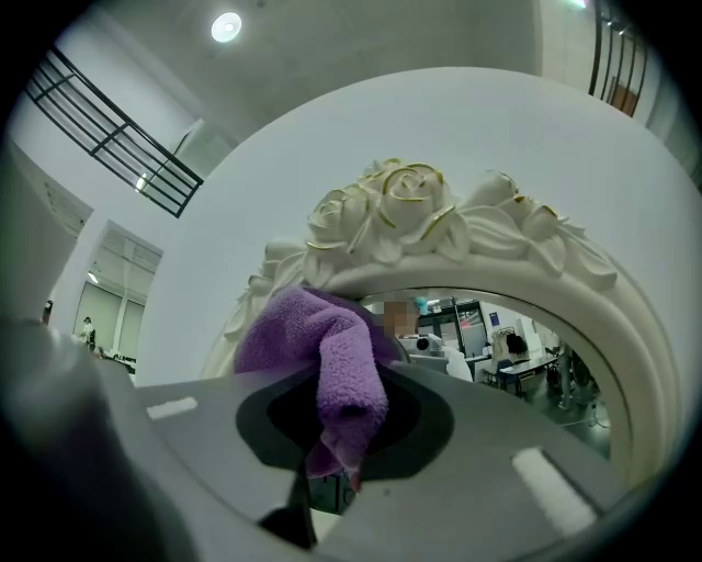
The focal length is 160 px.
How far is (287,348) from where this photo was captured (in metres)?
0.104

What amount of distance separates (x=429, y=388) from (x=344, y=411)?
40mm

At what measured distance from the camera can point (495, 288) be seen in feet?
0.273

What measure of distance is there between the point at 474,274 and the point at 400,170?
7.7cm

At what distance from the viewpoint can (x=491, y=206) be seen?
7.2 cm

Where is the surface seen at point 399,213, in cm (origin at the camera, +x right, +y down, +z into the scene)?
(2.9, -3.6, 9.1)

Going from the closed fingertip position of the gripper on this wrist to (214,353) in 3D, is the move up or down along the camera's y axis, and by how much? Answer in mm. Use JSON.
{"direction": "down", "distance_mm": 29}

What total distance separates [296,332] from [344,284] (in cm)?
4.5

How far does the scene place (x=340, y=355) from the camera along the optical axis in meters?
0.083

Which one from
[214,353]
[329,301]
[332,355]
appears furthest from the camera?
[214,353]

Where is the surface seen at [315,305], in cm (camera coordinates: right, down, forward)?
(-2.3, 1.9, 10.6)

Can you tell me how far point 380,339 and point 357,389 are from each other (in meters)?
0.041

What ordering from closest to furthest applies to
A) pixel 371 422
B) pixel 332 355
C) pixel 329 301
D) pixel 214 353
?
1. pixel 371 422
2. pixel 332 355
3. pixel 329 301
4. pixel 214 353

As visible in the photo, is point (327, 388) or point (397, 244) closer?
point (327, 388)

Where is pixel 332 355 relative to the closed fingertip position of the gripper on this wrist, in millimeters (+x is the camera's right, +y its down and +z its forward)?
(-2, -10, -22)

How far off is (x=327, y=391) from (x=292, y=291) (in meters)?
0.068

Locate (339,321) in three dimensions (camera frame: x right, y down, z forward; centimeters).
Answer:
(-0.7, 2.7, 9.8)

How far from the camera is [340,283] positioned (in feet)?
0.366

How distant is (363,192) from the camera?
9.9cm

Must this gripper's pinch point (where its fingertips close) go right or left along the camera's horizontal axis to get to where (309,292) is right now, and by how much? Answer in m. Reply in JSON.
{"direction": "left", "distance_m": 0.021}

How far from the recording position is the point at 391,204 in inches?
3.62

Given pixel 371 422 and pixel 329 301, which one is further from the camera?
pixel 329 301

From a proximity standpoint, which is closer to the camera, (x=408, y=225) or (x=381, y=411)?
(x=381, y=411)

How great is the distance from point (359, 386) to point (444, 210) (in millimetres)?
102

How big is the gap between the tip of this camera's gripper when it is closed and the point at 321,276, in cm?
5.5

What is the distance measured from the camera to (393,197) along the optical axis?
9.1 cm

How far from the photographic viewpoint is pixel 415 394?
6.0cm
